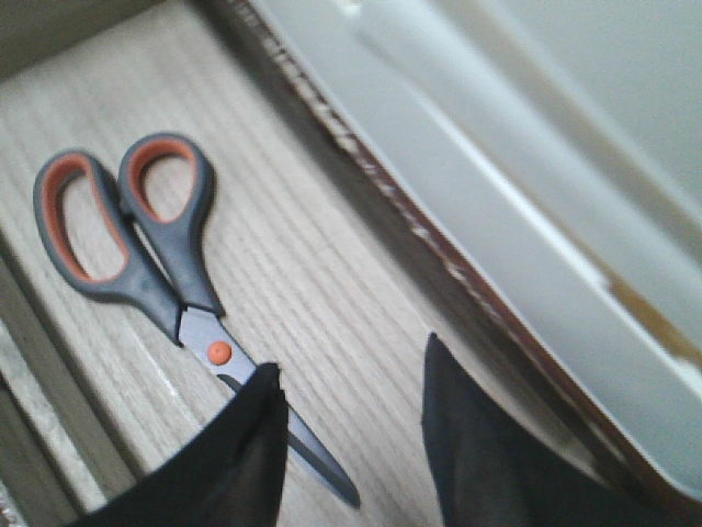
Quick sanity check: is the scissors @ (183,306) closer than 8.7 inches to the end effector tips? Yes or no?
yes
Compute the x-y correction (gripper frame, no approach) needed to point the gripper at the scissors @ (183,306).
left 2.9 inches, then down 1.2 inches
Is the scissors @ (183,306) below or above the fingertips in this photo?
above
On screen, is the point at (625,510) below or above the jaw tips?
below
